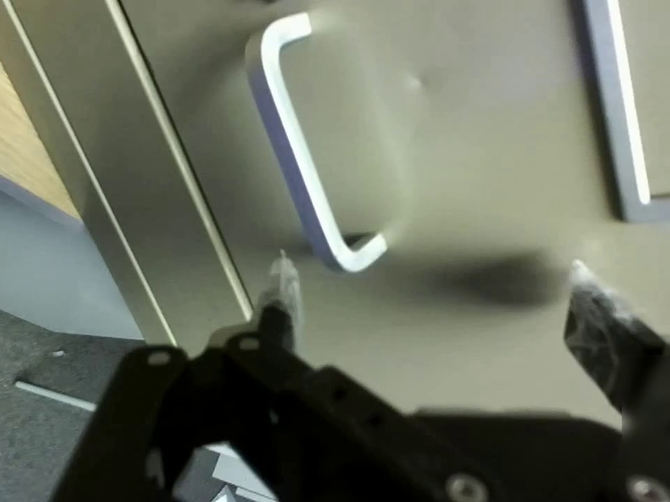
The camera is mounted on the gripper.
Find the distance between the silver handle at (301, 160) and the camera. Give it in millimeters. 175 millimeters
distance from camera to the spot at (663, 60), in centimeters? 13.8 centimeters
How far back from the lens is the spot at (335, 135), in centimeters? 19.8 centimeters
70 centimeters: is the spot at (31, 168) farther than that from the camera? No
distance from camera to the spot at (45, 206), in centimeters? 31.6 centimeters
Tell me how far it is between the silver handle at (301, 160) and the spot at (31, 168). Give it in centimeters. 22.0 centimeters
